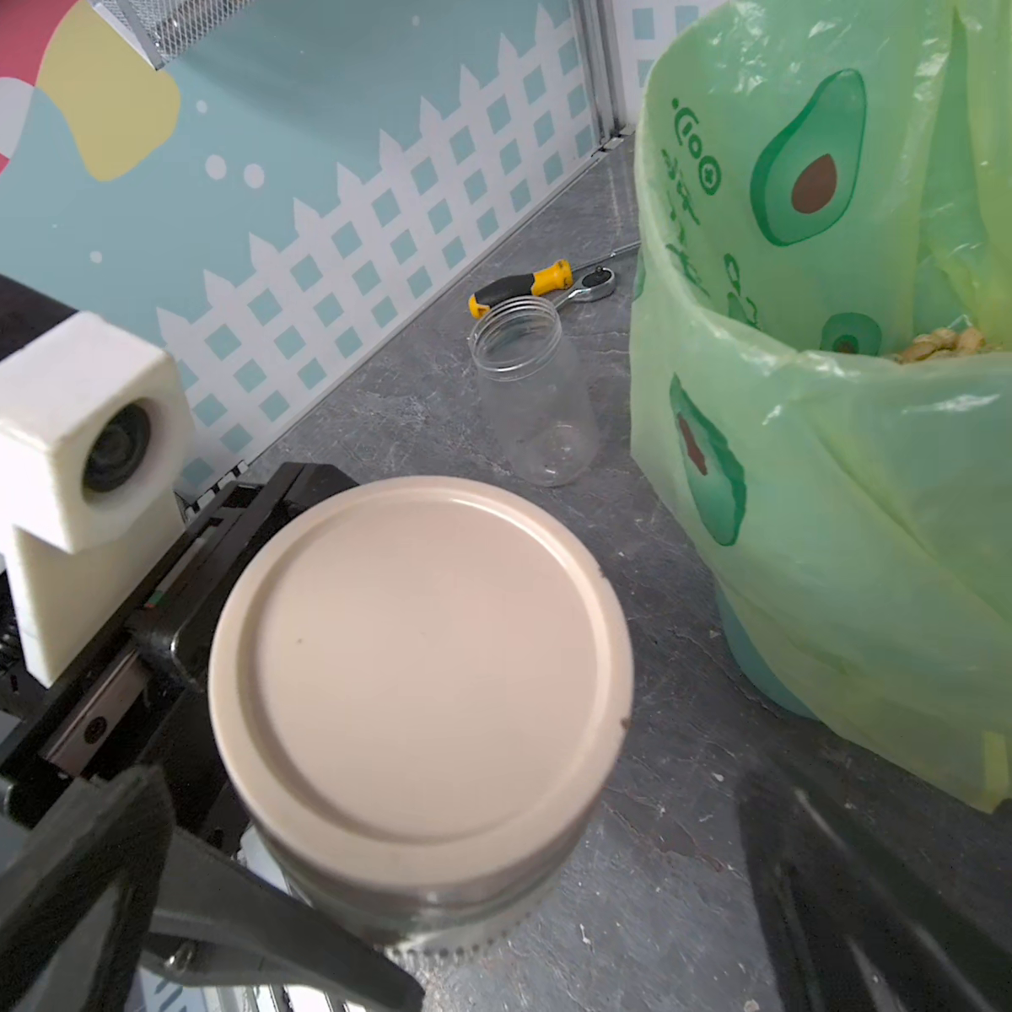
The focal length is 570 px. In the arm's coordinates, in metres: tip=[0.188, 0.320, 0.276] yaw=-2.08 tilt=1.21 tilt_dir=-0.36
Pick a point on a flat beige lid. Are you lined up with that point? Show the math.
Flat beige lid: at (417, 667)
Spot straight below the gripper: (443, 813)
Gap right in the image: about -0.005 m
Gap up in the image: about 0.023 m
Image right, in the arm's axes = (cos(yaw), sin(yaw)) = (cos(-2.08), sin(-2.08)) = (-0.487, -0.873)
Image up, in the arm's axes = (-sin(yaw), cos(yaw)) = (0.873, -0.487)
Move = gap right * image right + gap up * image up = -0.005 * (-0.487, -0.873) + 0.023 * (0.873, -0.487) = (0.023, -0.007) m
Goal = tip + move = (0.188, 0.320) + (0.023, -0.007) = (0.211, 0.313) m
Length of the move = sqrt(0.023^2 + (-0.007)^2) = 0.024 m
Lined up (within 0.02 m)? 0.024 >= 0.02, so no
